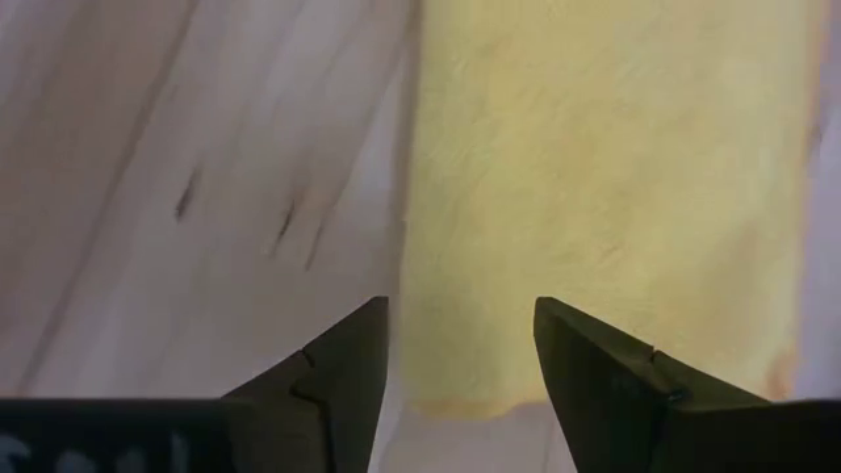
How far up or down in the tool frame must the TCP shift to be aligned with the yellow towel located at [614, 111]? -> It's 45 millimeters up.
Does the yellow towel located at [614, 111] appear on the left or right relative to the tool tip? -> Right, judging by the image.
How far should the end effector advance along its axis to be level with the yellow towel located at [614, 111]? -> Around 62 millimeters to go.
